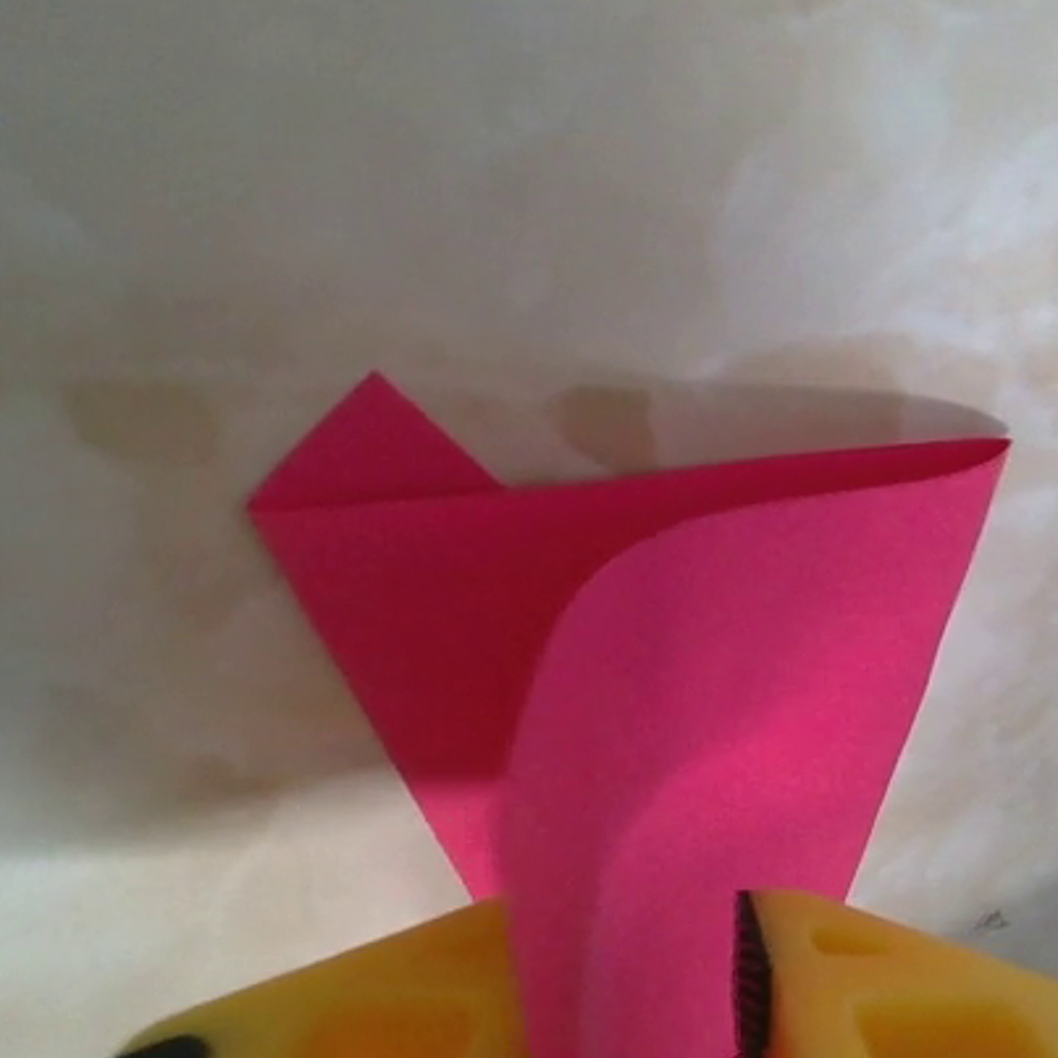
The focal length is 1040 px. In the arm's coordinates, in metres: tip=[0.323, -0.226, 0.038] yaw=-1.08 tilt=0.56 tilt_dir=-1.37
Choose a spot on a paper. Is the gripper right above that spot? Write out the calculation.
Paper: at (704, 657)
Going straight down, the gripper lands at: (598, 832)
Error right in the picture ≈ 0.015 m
Error up in the picture ≈ 0.015 m
Picture right, in the arm's axes = (cos(yaw), sin(yaw)) = (cos(-1.08), sin(-1.08)) = (0.471, -0.882)
Picture up, in the arm's axes = (-sin(yaw), cos(yaw)) = (0.882, 0.471)
Move = error right × picture right + error up × picture up = 0.015 × (0.471, -0.882) + 0.015 × (0.882, 0.471) = (0.020, -0.006) m
New position = tip + move = (0.323, -0.226) + (0.020, -0.006) = (0.343, -0.232) m
Distance to move = √(0.020² + (-0.006)²) = 0.021 m
Lined up (within 0.02 m)? 0.021 ≥ 0.02, so no
